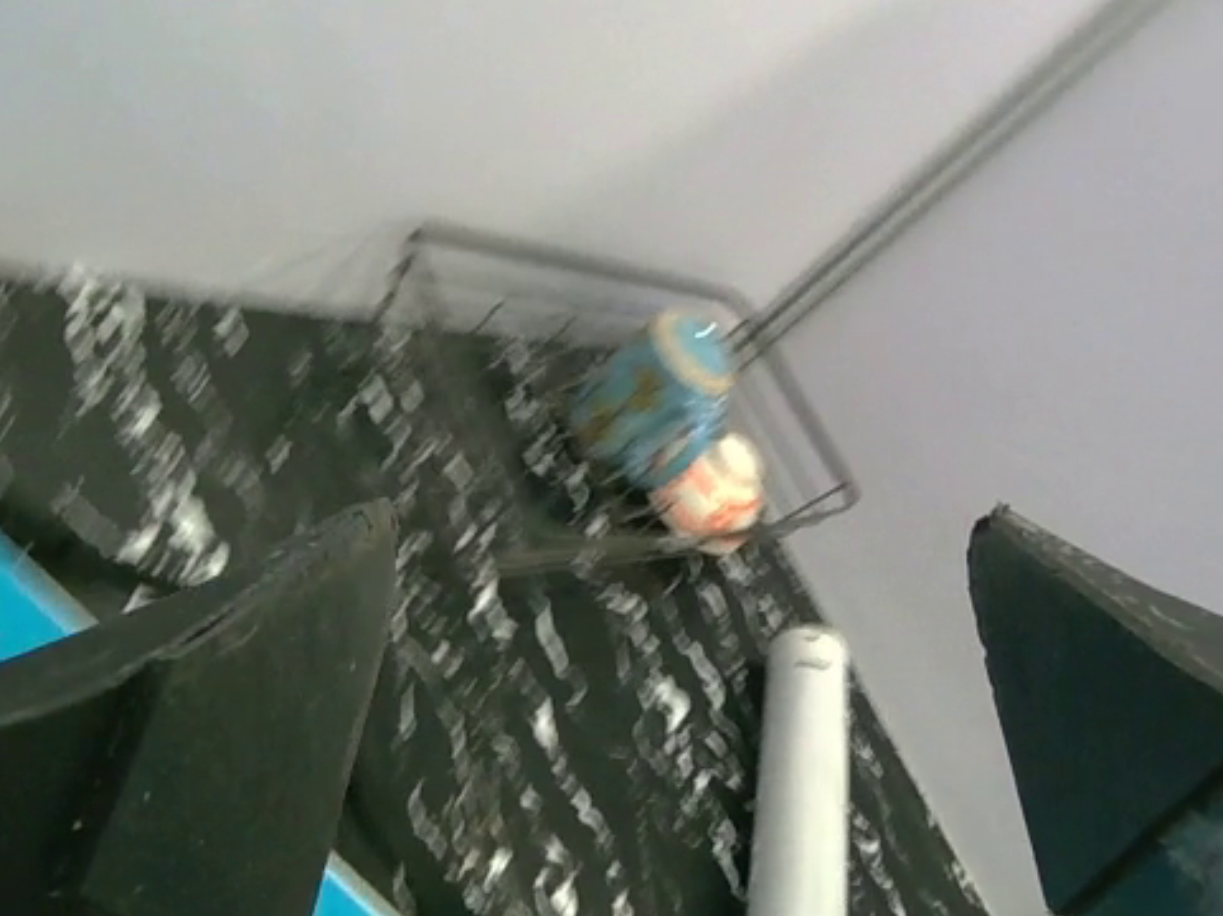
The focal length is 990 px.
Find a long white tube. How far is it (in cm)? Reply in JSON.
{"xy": [803, 787], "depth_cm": 70.4}
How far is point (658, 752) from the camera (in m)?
0.70
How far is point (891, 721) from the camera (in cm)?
94.0
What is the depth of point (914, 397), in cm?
98.7
